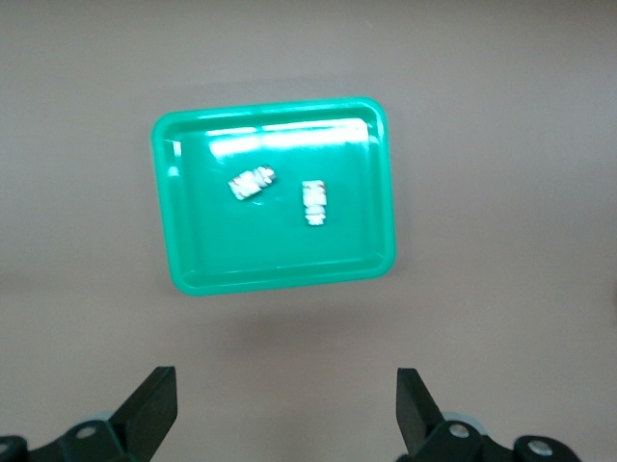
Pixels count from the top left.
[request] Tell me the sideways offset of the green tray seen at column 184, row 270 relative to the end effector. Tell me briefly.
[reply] Maybe 0.178m left.
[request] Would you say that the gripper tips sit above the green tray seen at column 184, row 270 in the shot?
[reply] No.
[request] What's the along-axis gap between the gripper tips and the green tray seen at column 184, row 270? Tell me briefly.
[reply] About 0.387m.
